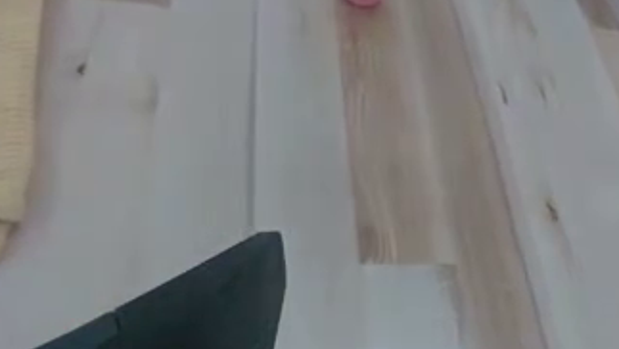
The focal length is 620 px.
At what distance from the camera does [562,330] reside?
0.263 meters

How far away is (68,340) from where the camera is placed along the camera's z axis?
0.075 m

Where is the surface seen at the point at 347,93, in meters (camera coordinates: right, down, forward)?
(0.021, -0.042, 0.323)

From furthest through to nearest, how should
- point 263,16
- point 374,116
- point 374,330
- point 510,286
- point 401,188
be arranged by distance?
1. point 263,16
2. point 374,116
3. point 401,188
4. point 510,286
5. point 374,330

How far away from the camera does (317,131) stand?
0.305m

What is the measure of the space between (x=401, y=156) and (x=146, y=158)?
115 millimetres

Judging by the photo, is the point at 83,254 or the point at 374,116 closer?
the point at 83,254

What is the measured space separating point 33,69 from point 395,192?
0.163m

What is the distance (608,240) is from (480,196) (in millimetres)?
70

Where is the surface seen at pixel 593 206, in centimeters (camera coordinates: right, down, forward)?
(14.7, 1.7, 30.6)

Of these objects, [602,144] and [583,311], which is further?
[602,144]

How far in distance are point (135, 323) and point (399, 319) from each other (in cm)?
19.1

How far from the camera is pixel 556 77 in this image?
359 millimetres

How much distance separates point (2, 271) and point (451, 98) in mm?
216

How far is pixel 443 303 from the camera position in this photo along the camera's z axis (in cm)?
26.2

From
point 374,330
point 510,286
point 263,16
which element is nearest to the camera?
point 374,330

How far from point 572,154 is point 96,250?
0.235m

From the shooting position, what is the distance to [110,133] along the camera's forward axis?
28.7 centimetres

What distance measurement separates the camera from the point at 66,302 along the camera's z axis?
243 millimetres

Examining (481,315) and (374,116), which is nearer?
(481,315)

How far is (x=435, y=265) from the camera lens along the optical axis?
27.2 cm

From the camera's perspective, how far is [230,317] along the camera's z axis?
8.8 centimetres

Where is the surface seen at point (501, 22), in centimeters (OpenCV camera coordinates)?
(12.2, -9.7, 38.1)
